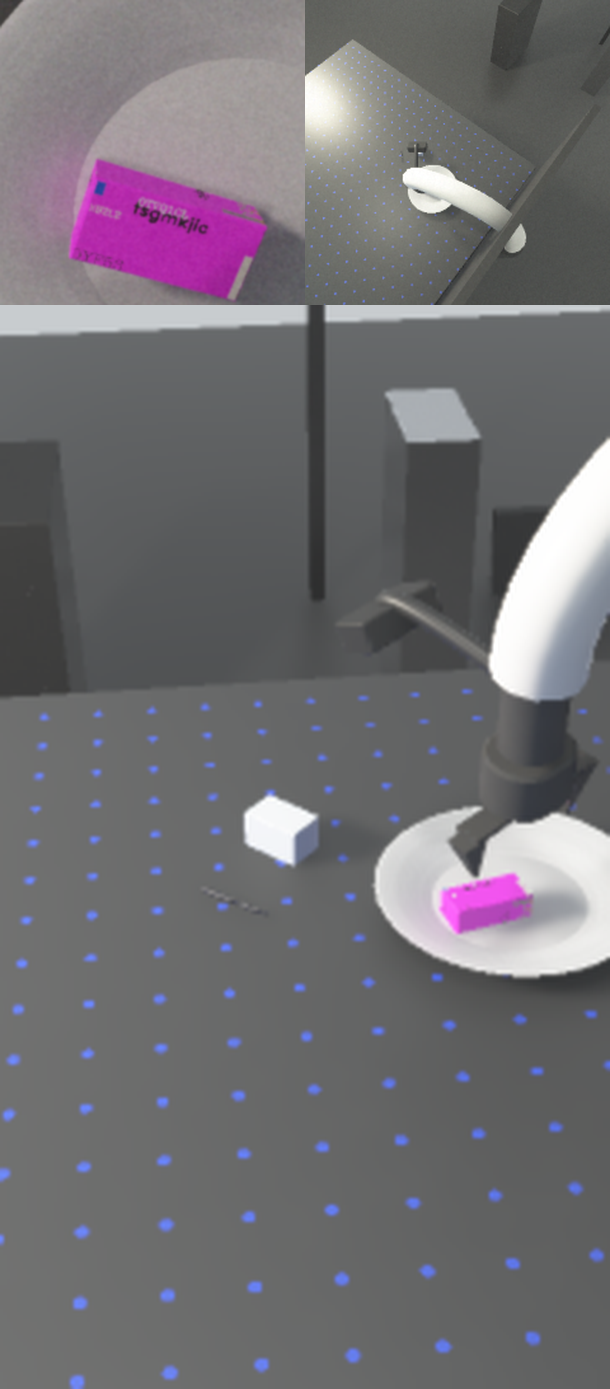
Need depth of the plate at (257, 114) from the camera.
(A) 21.4 centimeters (B) 43.2 centimeters (C) 10.6 centimeters
(A) 21.4 centimeters
How far away does point (76, 213) sit from the point where this was shot?
(A) 34.7 centimeters (B) 21.9 centimeters
(B) 21.9 centimeters
What is the Euclidean distance between the box at (165, 231) and point (159, 187)?
1.6 centimeters
i need the depth for the box at (165, 231)
(A) 4.7 centimeters (B) 20.0 centimeters (C) 9.7 centimeters (D) 41.2 centimeters
(B) 20.0 centimeters
Is point (218, 6) less than 30 centimeters from the camera?
(A) Yes (B) No
(A) Yes
What is the true 3D distance from the plate at (257, 114) to point (218, 6)?
(A) 2.1 centimeters (B) 4.1 centimeters (C) 8.0 centimeters
(B) 4.1 centimeters
